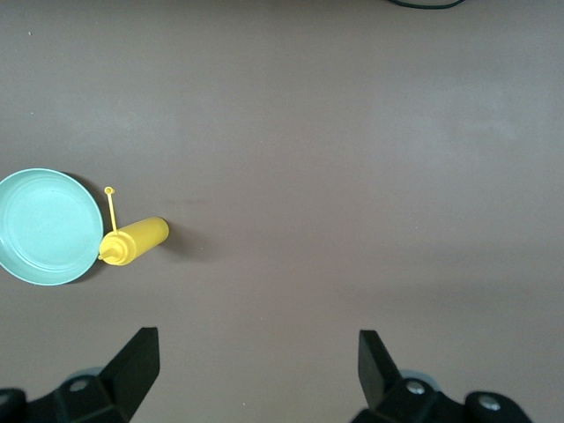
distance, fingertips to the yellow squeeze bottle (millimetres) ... 345
